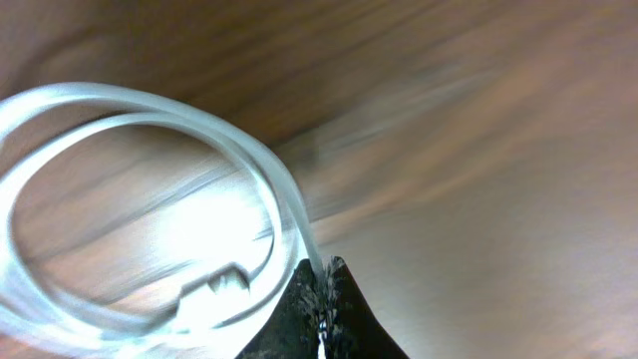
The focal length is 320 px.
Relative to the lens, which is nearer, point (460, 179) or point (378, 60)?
point (378, 60)

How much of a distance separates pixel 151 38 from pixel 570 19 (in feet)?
0.516

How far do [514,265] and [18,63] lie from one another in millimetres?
224

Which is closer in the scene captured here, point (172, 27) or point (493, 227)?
point (172, 27)

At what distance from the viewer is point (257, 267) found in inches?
5.29

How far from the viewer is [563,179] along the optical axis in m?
0.160

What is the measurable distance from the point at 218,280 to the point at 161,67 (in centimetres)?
8.3

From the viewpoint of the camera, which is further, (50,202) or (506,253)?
(506,253)

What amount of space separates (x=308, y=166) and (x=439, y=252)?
81 mm

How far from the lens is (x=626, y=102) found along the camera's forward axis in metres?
0.152

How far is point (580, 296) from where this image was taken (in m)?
0.199

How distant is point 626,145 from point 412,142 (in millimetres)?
122

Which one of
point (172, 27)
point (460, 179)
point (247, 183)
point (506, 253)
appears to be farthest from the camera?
point (506, 253)

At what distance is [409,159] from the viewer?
5.26 inches

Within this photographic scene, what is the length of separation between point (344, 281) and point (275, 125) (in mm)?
60

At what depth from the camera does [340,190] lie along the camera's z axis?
131mm

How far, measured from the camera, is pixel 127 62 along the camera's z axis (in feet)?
0.320

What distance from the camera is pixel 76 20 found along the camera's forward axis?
9.1 cm

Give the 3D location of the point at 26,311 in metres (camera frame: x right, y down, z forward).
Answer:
(-0.106, 0.049, 0.117)

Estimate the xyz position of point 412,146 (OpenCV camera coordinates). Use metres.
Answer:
(0.039, -0.013, 0.132)

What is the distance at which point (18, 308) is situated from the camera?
0.380ft

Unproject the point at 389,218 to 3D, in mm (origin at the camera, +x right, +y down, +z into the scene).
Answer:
(32, 18, 142)

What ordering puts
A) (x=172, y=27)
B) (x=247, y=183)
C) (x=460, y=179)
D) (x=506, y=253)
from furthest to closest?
1. (x=506, y=253)
2. (x=460, y=179)
3. (x=247, y=183)
4. (x=172, y=27)
